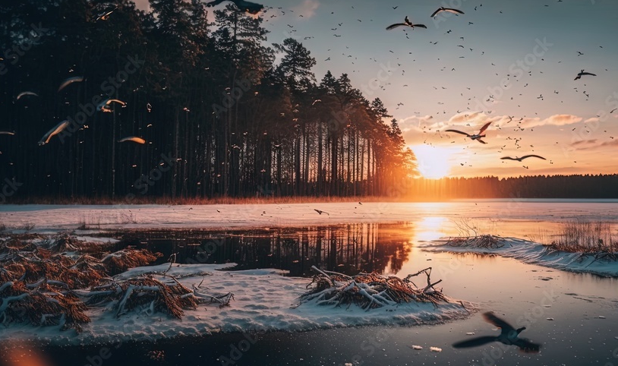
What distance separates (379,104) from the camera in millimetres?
73426

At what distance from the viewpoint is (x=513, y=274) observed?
413 inches

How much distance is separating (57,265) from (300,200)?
3344 cm

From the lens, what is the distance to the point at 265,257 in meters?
12.6

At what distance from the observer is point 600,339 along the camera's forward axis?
5.70m

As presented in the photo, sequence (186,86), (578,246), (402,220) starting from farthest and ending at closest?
(186,86), (402,220), (578,246)

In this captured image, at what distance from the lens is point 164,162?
3813 cm

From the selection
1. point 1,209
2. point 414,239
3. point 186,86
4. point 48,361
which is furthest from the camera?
point 186,86

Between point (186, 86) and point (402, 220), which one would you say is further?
point (186, 86)

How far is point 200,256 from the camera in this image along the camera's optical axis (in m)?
12.3

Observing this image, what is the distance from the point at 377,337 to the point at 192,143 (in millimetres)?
38021

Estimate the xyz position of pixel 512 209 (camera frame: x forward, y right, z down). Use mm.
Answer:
(44960, 21200, 2829)

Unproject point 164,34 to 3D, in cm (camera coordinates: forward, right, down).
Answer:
(3555, -1196, -1224)

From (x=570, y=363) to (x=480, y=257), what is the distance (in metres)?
8.75

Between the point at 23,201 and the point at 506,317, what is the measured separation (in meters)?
29.3

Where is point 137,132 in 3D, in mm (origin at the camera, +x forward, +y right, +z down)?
(37054, -14888, -4376)

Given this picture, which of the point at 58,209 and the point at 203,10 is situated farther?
the point at 203,10

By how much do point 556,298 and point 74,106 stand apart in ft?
115

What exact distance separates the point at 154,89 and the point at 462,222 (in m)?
23.6

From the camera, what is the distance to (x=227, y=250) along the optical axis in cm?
1377

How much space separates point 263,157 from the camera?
53.1m

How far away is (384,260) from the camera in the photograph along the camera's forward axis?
11916mm

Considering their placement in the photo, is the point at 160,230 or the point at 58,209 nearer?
the point at 160,230
